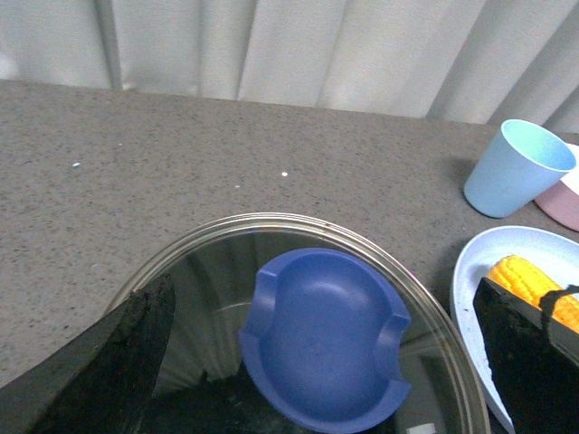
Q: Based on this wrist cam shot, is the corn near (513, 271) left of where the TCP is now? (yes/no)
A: no
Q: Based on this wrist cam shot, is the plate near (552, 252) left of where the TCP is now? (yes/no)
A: no
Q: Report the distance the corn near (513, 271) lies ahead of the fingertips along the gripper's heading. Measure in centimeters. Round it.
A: 15 cm
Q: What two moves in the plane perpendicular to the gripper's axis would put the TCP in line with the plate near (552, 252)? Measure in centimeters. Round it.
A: 25 cm to the right / 13 cm down
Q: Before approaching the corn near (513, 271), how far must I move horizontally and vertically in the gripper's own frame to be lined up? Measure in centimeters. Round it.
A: 17 cm to the right / 11 cm down
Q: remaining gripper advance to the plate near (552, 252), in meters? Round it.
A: 0.21 m
